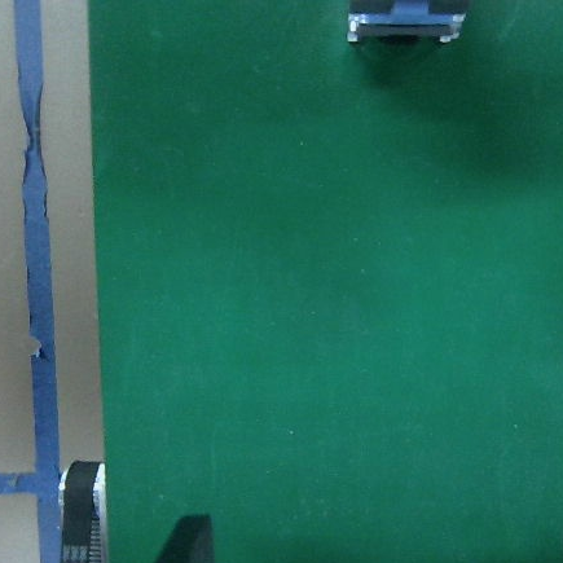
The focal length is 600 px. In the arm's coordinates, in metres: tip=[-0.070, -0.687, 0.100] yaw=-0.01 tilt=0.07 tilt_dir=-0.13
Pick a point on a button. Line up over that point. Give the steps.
Button: pixel (404, 25)
Spot straight below the gripper: (375, 489)
Gap right in the image ≈ 0.010 m
Gap up in the image ≈ 0.133 m
Image right, in the arm's axes = (cos(yaw), sin(yaw)) = (cos(-0.01), sin(-0.01)) = (1.000, -0.010)
Image up, in the arm's axes = (-sin(yaw), cos(yaw)) = (0.010, 1.000)
Move = gap right × image right + gap up × image up = 0.010 × (1.000, -0.010) + 0.133 × (0.010, 1.000) = (0.011, 0.133) m
Goal = tip + move = (-0.070, -0.687) + (0.011, 0.133) = (-0.059, -0.554) m
Length of the move = √(0.011² + 0.133²) = 0.133 m
Lined up before moving (within 0.02 m)? 0.133 ≥ 0.02, so no
